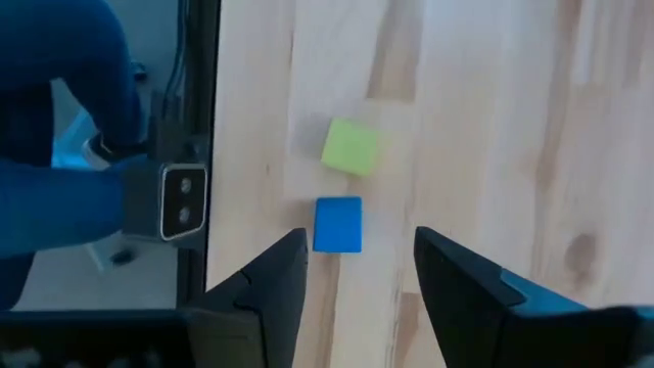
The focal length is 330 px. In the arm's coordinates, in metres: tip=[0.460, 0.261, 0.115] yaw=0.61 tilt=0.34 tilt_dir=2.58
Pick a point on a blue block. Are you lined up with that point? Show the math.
Blue block: pixel (339, 210)
Going straight down, the gripper lands at: (373, 204)
Gap right in the picture: about -0.022 m
Gap up in the picture: about -0.002 m
Picture right, in the arm's axes = (cos(yaw), sin(yaw)) = (cos(0.61), sin(0.61)) = (0.820, 0.573)
Picture up, in the arm's axes = (-sin(yaw), cos(yaw)) = (-0.573, 0.820)
Move = gap right * picture right + gap up * picture up = -0.022 * (0.820, 0.573) + (-0.002) * (-0.573, 0.820) = (-0.017, -0.014) m
Target = tip + move = (0.460, 0.261) + (-0.017, -0.014) = (0.443, 0.247) m
Length of the move = sqrt((-0.017)^2 + (-0.014)^2) = 0.022 m
Lined up (within 0.02 m)? 0.022 >= 0.02, so no
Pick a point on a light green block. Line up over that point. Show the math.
Light green block: pixel (351, 148)
Going straight down, the gripper lands at: (373, 204)
Gap right in the picture: about -0.014 m
Gap up in the picture: about 0.037 m
Picture right, in the arm's axes = (cos(yaw), sin(yaw)) = (cos(0.61), sin(0.61)) = (0.820, 0.573)
Picture up, in the arm's axes = (-sin(yaw), cos(yaw)) = (-0.573, 0.820)
Move = gap right * picture right + gap up * picture up = -0.014 * (0.820, 0.573) + 0.037 * (-0.573, 0.820) = (-0.033, 0.022) m
Target = tip + move = (0.460, 0.261) + (-0.033, 0.022) = (0.427, 0.283) m
Length of the move = sqrt((-0.033)^2 + 0.022^2) = 0.040 m
Lined up before moving (within 0.02 m)? 0.040 >= 0.02, so no
